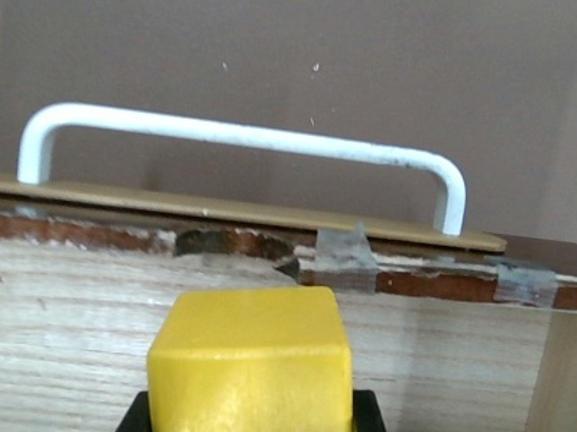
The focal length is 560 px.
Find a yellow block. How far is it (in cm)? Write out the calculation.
Pixel: (249, 366)
Edges: (152, 414), (350, 405)
Size in the image = sqrt((350 - 152)^2 + (414 - 405)^2) = 198 px
Real size ≈ 4.8 cm
Distance = focal length * real size / size in the image = 560 * 4.8 / 198 = 13.6 cm
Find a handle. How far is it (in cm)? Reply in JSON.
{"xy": [36, 145], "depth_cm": 19.9}
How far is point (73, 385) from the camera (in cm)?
25.0
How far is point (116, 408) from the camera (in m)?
0.25
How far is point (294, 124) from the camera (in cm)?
35.0
